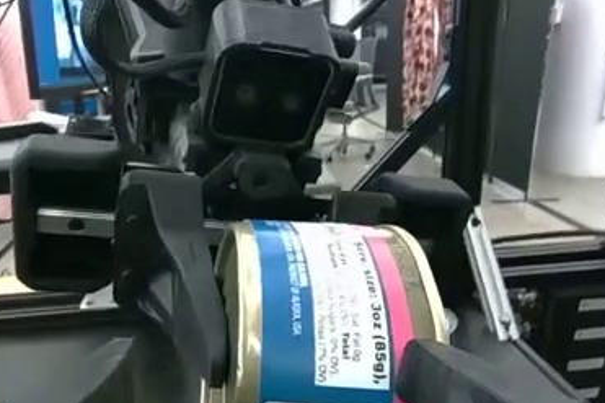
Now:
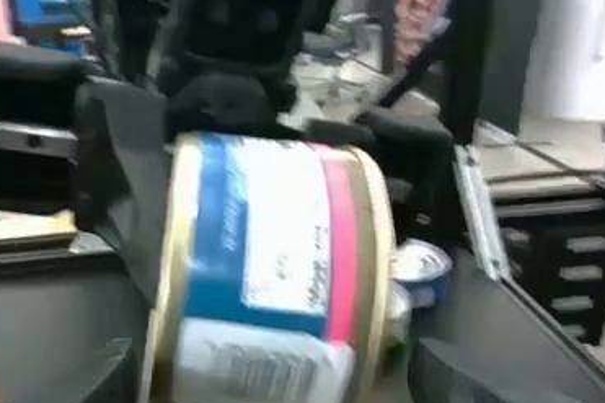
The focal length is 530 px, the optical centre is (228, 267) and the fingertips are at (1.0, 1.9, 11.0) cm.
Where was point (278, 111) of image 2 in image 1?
[304, 183]
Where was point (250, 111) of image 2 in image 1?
[280, 187]
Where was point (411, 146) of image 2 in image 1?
[431, 209]
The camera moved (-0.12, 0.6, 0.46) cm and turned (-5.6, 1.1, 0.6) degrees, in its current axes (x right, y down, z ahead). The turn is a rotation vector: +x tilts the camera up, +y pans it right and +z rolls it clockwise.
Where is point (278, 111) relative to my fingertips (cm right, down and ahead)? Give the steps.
Match in image 1: (304, 183)
Lens distortion: small
With the camera's turn undone = (304, 183) rotated by (5.6, -1.1, -0.6) degrees = (294, 128)
Parallax in y = 128 - 111 = 17 px
Pixels from centre = 128 - 267 = -139 px
Depth = (focal length * move down - pixels from centre * move ahead) / parallax = (530 * 0.6 - (-139) * 0.46) / 17 = (318 - (-63.94)) / 17 = 381.94 / 17 = 22.5 cm
Right of the camera = (x - centre x) * depth / focal length = (278 - 228) * 22.5 / 530 = 2.1 cm
Down from the camera = (y - centre y) * depth / focal length = (111 - 267) * 22.5 / 530 = -6.6 cm
Offset = (right, down, depth) - fingertips = (2.1, -6.6, 22.5) - (1.0, 1.9, 11.0) = (1.1, -8.5, 11.5) cm
Would closing now pinch that exact spot? no
